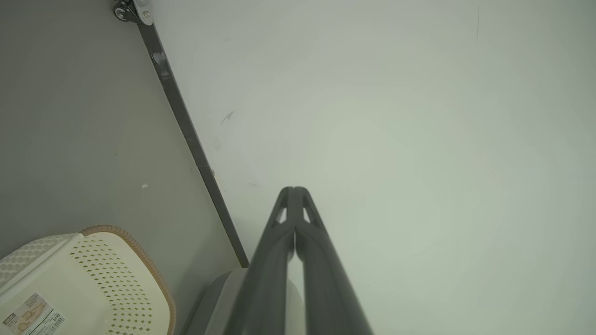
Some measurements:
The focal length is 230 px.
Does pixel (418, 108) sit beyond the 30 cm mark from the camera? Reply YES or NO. YES
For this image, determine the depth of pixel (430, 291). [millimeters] 995 mm
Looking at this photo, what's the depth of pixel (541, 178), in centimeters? 67.0 cm
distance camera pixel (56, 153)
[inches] 15.4 in
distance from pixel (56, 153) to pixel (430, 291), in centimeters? 133.2 cm
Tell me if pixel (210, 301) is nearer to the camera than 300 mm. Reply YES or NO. NO
